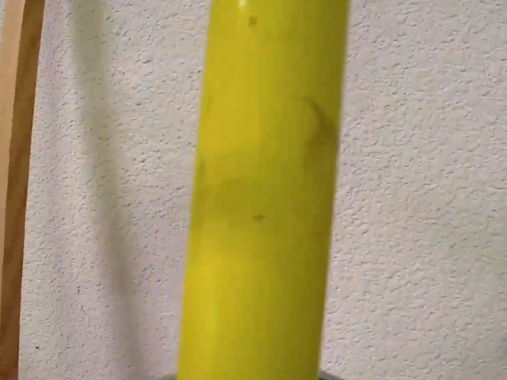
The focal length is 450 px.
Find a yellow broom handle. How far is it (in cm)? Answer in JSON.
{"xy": [279, 2], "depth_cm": 8.4}
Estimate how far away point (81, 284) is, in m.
0.363
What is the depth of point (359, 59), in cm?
25.6
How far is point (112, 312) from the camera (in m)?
0.357
